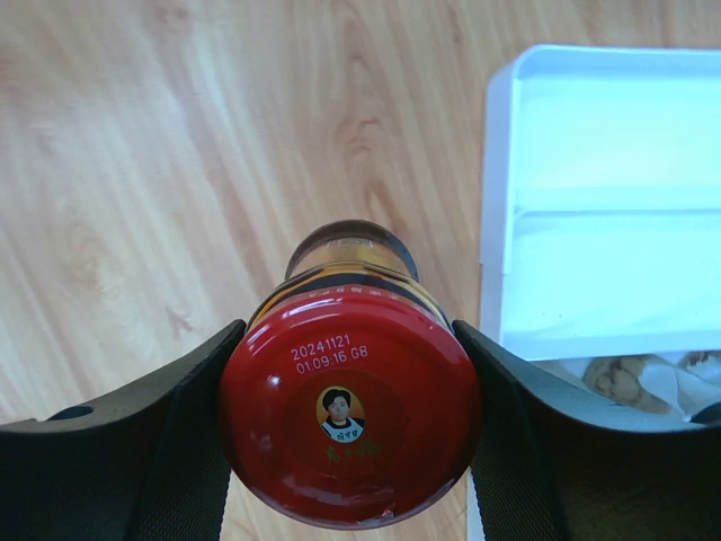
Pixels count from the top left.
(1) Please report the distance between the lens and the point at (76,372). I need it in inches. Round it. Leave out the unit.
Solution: 12
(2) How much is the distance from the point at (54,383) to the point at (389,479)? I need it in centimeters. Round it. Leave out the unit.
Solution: 29
